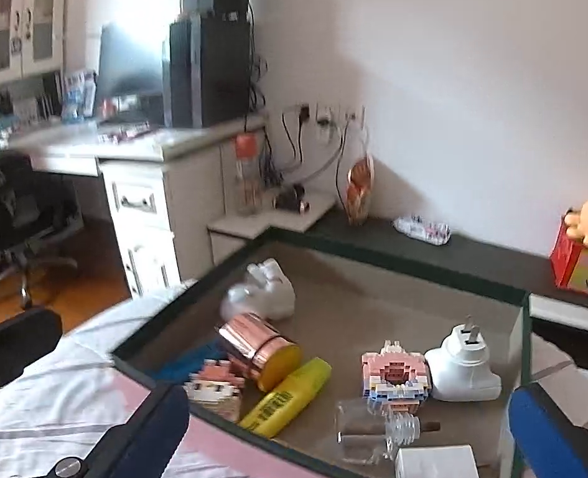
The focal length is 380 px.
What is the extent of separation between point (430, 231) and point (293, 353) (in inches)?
40.80

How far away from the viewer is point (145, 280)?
4.111ft

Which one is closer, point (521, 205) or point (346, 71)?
point (521, 205)

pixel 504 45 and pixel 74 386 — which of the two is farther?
pixel 504 45

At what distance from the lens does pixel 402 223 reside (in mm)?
1262

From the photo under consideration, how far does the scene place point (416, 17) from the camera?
1.038m

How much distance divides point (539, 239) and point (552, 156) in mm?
296

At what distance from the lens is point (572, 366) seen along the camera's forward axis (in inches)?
11.12

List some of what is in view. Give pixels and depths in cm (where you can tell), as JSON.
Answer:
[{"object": "clear bottle", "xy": [376, 434]}, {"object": "white block", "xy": [438, 468], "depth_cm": 19.2}, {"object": "pink brick ring", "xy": [394, 378]}, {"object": "white plug", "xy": [463, 365], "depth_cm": 24.6}]

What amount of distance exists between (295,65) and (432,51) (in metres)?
0.481

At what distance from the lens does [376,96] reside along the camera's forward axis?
1.204 metres

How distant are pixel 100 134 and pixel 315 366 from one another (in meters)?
1.344

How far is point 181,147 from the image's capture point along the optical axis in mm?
1038

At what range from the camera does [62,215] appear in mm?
1632

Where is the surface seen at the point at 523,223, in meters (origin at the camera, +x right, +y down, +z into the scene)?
(0.761, -0.069, 1.122)

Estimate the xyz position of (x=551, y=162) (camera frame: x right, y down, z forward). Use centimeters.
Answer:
(80.4, -26.6, 100.7)

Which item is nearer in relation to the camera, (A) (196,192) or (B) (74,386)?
(B) (74,386)

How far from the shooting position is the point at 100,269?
5.902ft
